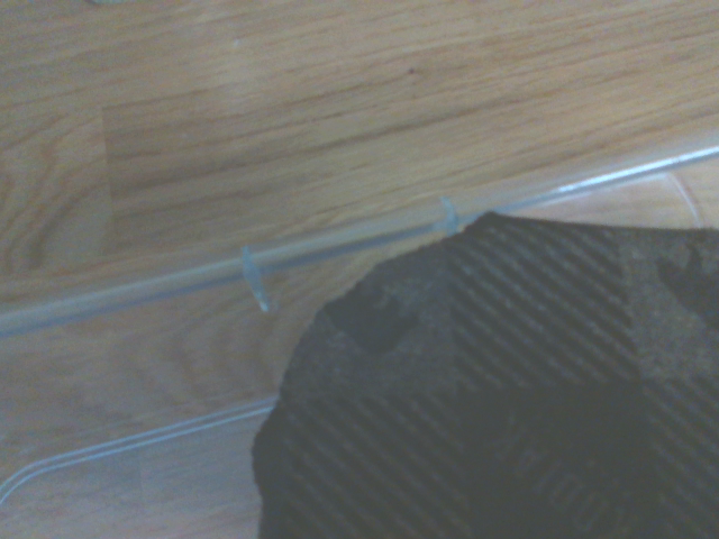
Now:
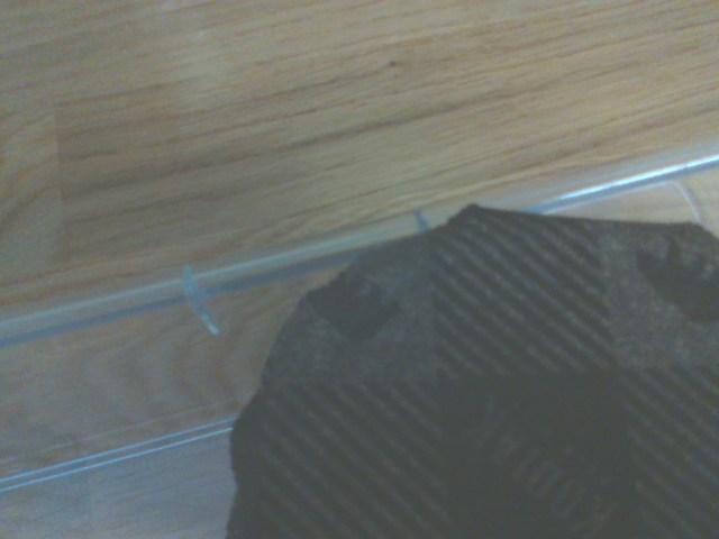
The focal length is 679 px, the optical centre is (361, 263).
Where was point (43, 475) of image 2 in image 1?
[98, 448]
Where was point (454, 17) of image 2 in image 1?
[468, 28]
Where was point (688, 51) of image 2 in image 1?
[684, 59]
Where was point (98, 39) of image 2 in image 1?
[139, 49]
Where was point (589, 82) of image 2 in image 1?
[593, 88]
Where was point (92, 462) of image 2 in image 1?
[143, 435]
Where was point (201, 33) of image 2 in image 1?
[235, 42]
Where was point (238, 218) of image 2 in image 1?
[272, 214]
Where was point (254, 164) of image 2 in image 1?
[285, 164]
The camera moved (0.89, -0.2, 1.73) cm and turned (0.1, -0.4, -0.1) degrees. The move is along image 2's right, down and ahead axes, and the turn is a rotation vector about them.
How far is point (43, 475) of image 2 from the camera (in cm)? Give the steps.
In image 1: (98, 448)
Lens distortion: small
Without the rotation = (98, 448) rotated by (-0.1, 0.4, 0.1) degrees = (103, 448)
Disparity in x = 103 - 43 = 60 px
Pixels from centre = 103 - 361 = -258 px
Depth = (focal length * move right - pixels from centre * move ahead) / disparity = (679 * 0.89 - (-258) * 1.73) / 60 = (604.31 - (-446.34)) / 60 = 1050.65 / 60 = 17.5 cm
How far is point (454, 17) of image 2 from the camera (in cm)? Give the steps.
In image 1: (468, 28)
Lens distortion: small
Without the rotation = (468, 28) rotated by (-0.1, 0.4, 0.1) degrees = (473, 29)
Disparity in x = 473 - 454 = 19 px
Pixels from centre = 473 - 361 = 112 px
Depth = (focal length * move right - pixels from centre * move ahead) / disparity = (679 * 0.89 - 112 * 1.73) / 19 = (604.31 - 193.76) / 19 = 410.55 / 19 = 21.6 cm
